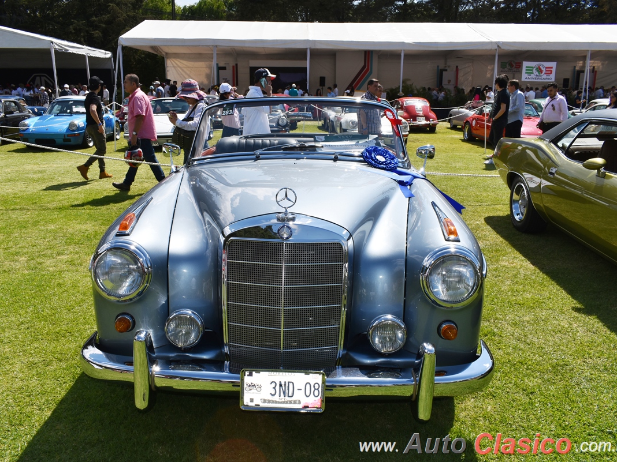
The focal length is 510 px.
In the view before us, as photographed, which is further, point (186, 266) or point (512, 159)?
point (512, 159)

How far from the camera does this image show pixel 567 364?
11.4 ft

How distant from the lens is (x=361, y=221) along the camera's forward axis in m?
2.76

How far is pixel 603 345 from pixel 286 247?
2.66 meters

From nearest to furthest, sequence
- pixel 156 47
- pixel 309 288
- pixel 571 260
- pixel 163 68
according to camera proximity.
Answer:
pixel 309 288, pixel 571 260, pixel 156 47, pixel 163 68

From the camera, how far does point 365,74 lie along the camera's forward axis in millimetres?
29585

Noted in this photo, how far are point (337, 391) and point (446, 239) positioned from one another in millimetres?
954

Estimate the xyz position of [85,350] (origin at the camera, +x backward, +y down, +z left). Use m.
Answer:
(-2.59, 0.61, 1.13)

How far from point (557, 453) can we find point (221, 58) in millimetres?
29216

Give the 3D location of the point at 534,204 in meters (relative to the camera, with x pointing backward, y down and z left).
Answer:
(-5.95, -0.31, -2.60)

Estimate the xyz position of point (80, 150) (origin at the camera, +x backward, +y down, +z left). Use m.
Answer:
(-13.98, -2.20, 6.28)

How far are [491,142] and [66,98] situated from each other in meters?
12.2

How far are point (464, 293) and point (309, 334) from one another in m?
0.79

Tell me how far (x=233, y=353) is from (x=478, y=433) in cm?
141

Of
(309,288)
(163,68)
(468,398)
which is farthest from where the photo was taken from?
(163,68)

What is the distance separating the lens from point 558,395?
3.14m

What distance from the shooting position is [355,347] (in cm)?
262

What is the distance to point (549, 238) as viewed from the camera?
6.19 metres

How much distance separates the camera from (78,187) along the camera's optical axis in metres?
9.21

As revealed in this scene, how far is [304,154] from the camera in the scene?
152 inches

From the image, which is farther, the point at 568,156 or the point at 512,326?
the point at 568,156

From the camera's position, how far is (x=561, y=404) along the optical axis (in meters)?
3.06
